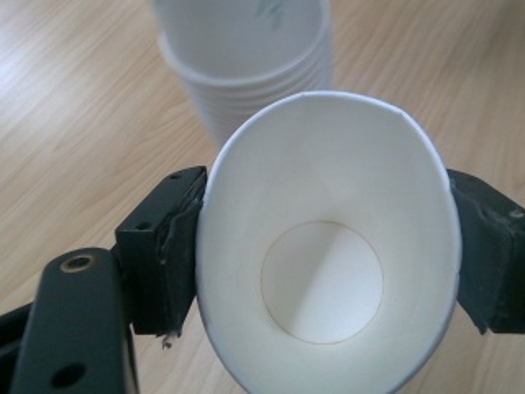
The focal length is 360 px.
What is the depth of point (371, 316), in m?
0.12
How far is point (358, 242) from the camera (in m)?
0.14
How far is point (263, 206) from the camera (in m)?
0.12
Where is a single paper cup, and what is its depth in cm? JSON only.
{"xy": [327, 263], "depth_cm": 13.7}
